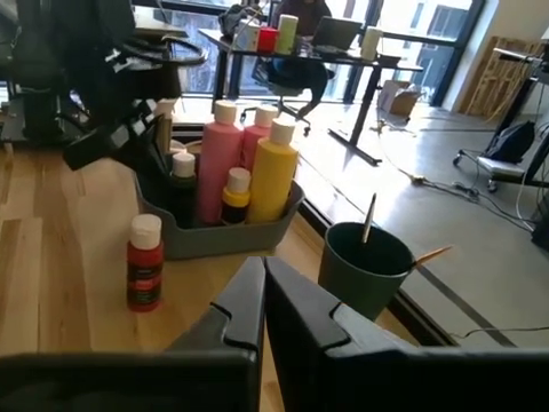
Which way the bottle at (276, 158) moves to reach the dark cup, left or right in the image: right.
The way the bottle must go, vertically in the frame, to land at the dark cup is down.
